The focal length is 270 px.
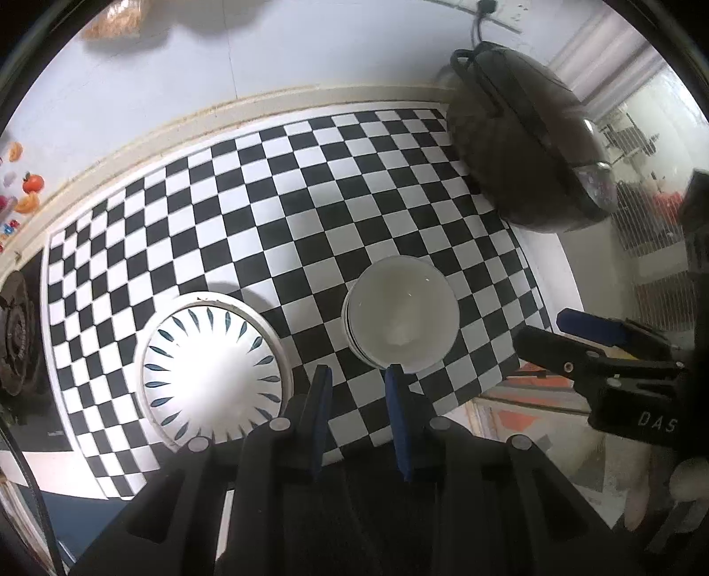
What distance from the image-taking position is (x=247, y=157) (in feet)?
1.172

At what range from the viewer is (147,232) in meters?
0.309

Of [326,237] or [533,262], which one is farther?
[533,262]

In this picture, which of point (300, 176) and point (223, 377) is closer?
point (223, 377)

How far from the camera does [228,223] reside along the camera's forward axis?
337 millimetres

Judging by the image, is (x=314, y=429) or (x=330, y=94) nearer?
(x=314, y=429)

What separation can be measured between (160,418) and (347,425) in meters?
0.239

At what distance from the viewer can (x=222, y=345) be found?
28.8 centimetres

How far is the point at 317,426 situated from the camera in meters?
0.082

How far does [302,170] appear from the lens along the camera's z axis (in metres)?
0.370

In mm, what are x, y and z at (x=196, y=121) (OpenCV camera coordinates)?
(-264, -293, 320)

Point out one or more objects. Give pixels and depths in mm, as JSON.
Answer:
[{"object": "white plate", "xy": [213, 372], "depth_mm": 282}, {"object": "checkered tabletop", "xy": [275, 213], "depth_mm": 353}]

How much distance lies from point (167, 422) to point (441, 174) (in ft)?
1.797

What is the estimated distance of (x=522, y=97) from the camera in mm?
227

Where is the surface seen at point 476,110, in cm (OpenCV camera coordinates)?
(17.2, -27.1, 29.2)

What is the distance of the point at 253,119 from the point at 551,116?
459mm

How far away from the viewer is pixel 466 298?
1.270 feet

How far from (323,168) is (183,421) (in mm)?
398
